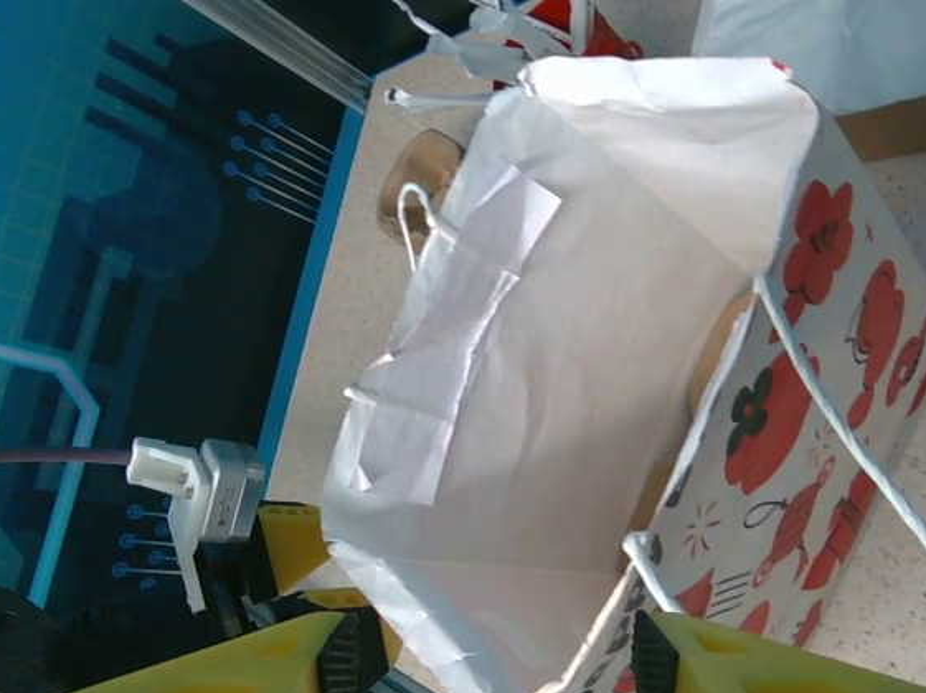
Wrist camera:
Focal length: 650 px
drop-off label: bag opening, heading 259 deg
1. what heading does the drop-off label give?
The label gives a heading of 259 degrees.
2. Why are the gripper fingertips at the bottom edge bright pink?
They aren't pink, the gripper fingers are yellow with black parts.
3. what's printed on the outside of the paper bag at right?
It has red flowers and doodle-like shapes with black details on a white background.
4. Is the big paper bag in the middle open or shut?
wide open
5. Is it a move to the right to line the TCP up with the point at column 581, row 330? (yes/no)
yes
